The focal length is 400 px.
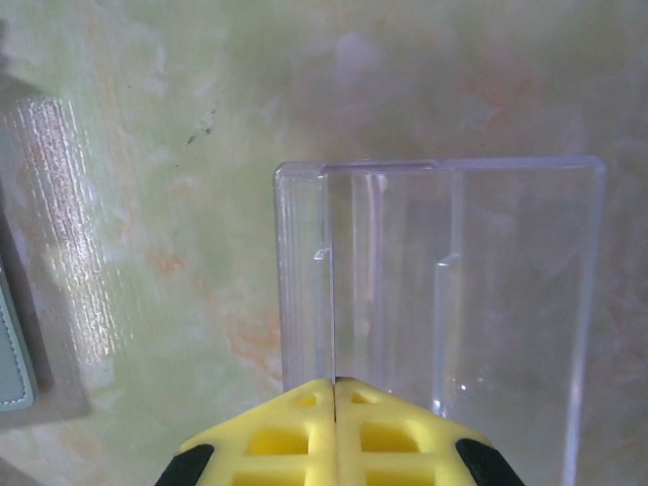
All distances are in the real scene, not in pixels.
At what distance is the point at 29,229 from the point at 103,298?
0.04m

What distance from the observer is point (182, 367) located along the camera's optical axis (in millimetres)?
166

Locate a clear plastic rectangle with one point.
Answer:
[456, 285]

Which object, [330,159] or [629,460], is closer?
[330,159]

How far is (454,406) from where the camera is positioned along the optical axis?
0.562 feet

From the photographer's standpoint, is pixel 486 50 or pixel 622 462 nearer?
pixel 486 50

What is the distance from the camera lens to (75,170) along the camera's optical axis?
0.15 meters

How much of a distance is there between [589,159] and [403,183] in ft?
0.24

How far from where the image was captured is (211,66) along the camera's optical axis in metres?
0.14

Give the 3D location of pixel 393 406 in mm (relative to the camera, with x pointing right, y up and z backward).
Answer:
(13, -31, -75)

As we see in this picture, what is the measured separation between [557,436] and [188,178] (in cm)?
19.4

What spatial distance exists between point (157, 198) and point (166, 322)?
0.167ft

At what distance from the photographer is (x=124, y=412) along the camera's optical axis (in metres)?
0.17

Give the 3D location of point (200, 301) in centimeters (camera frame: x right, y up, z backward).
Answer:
(-5.1, -2.4, -16.1)

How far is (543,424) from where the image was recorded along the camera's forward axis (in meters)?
0.17

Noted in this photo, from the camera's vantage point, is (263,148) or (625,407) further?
(625,407)

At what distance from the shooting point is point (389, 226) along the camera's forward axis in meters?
0.16

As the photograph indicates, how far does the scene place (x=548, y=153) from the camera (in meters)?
0.15
